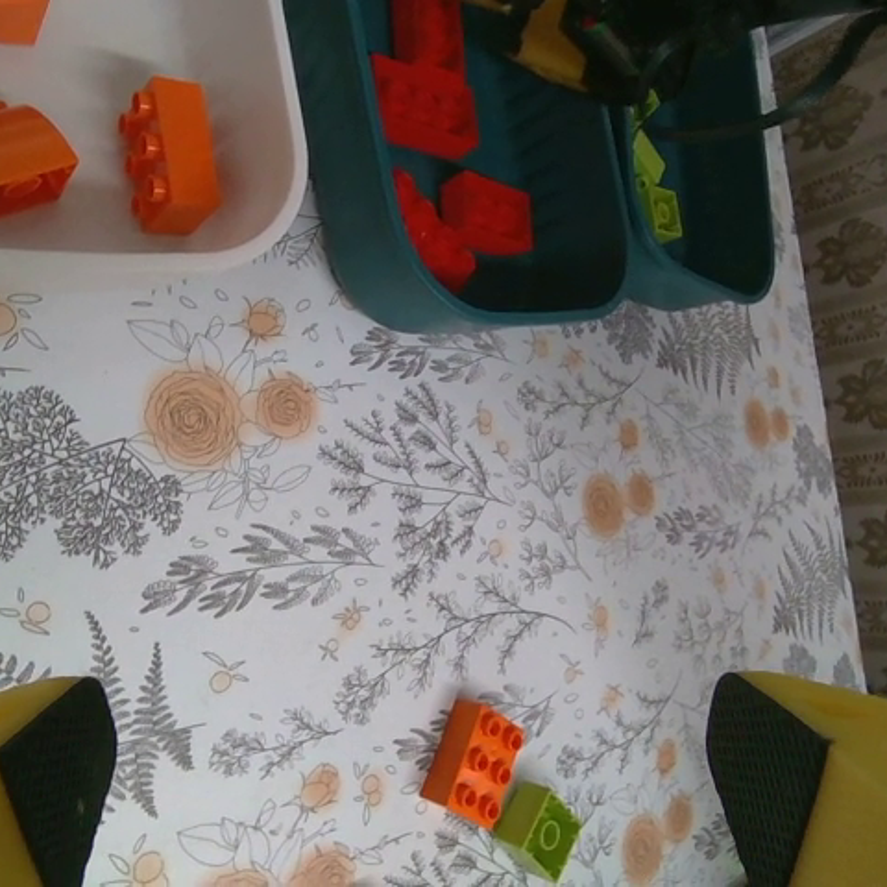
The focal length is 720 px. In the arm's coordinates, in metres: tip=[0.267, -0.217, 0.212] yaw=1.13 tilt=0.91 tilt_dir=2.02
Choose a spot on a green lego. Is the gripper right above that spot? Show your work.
Green lego: at (546, 826)
Where the gripper would land: (46, 641)
Offset right in the image ≈ 0.231 m
Offset up in the image ≈ -0.099 m
Image right, in the arm's axes = (cos(yaw), sin(yaw)) = (cos(1.13), sin(1.13)) = (0.427, 0.904)
Image up, in the arm's axes = (-sin(yaw), cos(yaw)) = (-0.904, 0.427)
Move = offset right × image right + offset up × image up = 0.231 × (0.427, 0.904) + (-0.099) × (-0.904, 0.427) = (0.188, 0.167) m
Goal = tip + move = (0.267, -0.217) + (0.188, 0.167) = (0.455, -0.050) m
Length of the move = √(0.188² + 0.167²) = 0.251 m
Lined up (within 0.02 m)? 0.251 ≥ 0.02, so no
